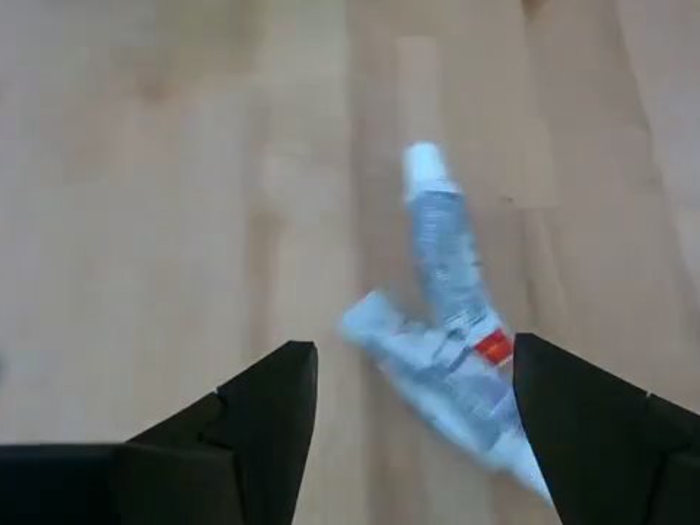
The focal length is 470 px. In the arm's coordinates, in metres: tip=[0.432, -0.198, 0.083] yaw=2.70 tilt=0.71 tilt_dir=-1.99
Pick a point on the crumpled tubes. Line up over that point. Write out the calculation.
Crumpled tubes: pixel (446, 321)
Where the gripper would land: (400, 388)
Error right in the picture ≈ 0.018 m
Error up in the picture ≈ 0.024 m
Picture right, in the arm's axes = (cos(yaw), sin(yaw)) = (cos(2.70), sin(2.70)) = (-0.904, 0.427)
Picture up, in the arm's axes = (-sin(yaw), cos(yaw)) = (-0.427, -0.904)
Move = error right × picture right + error up × picture up = 0.018 × (-0.904, 0.427) + 0.024 × (-0.427, -0.904) = (-0.027, -0.014) m
Goal = tip + move = (0.432, -0.198) + (-0.027, -0.014) = (0.405, -0.212) m
Length of the move = √((-0.027)² + (-0.014)²) = 0.030 m
Lined up already (within 0.02 m)? 0.030 ≥ 0.02, so no
